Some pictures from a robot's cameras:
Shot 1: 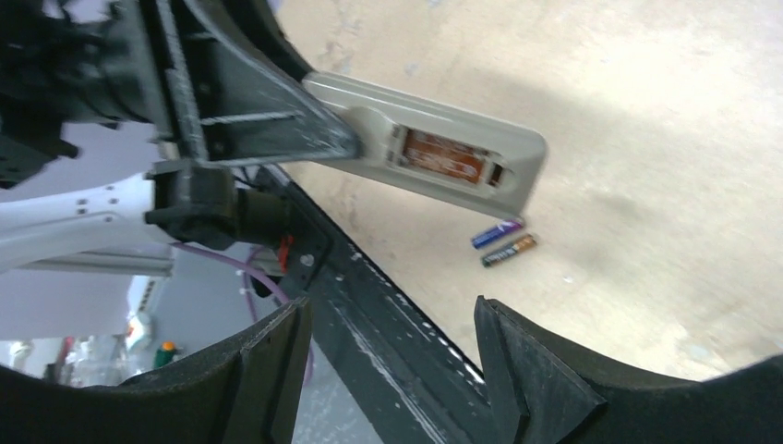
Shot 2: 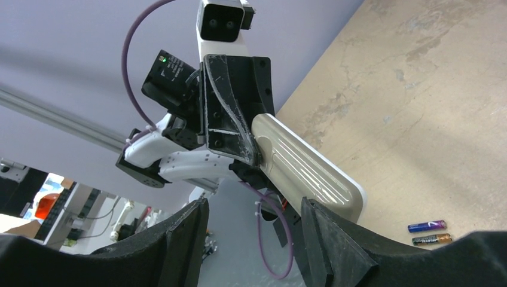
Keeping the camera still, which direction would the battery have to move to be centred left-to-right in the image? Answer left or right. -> Left
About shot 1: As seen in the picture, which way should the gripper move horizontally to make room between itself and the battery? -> Left
